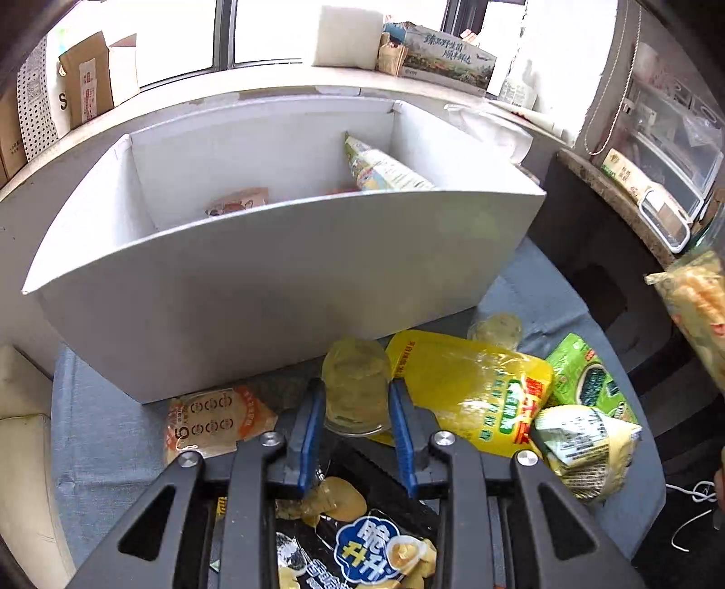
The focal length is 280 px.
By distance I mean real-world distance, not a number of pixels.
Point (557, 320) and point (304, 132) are 32.4 centimetres apart.
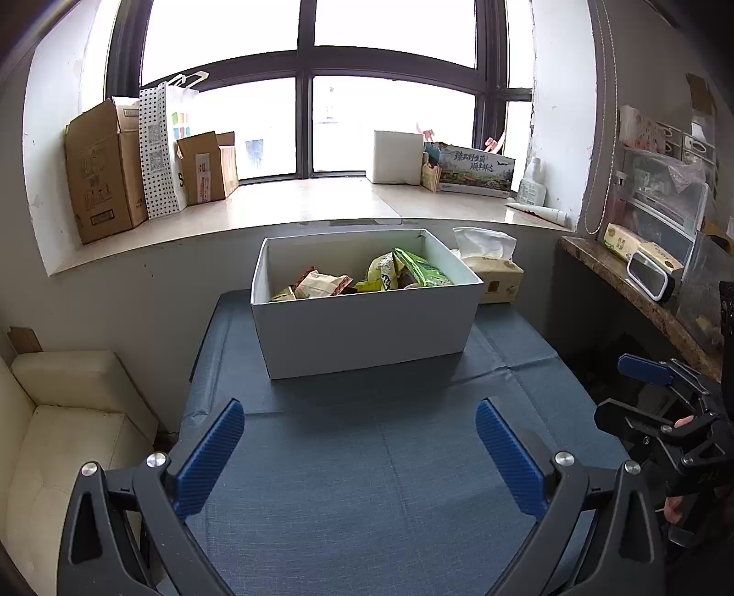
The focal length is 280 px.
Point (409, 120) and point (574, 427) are 108.4 centimetres apart.
